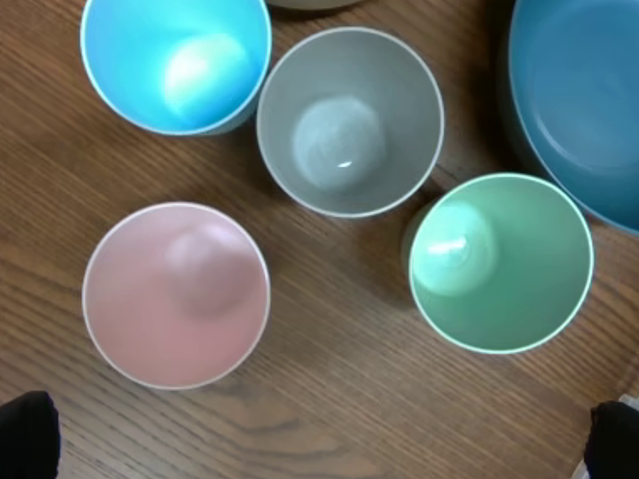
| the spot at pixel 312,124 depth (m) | 0.298 |
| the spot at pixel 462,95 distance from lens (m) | 0.304 |
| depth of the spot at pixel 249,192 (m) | 0.304 |
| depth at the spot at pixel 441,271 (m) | 0.305 |
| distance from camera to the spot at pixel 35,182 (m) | 0.301 |
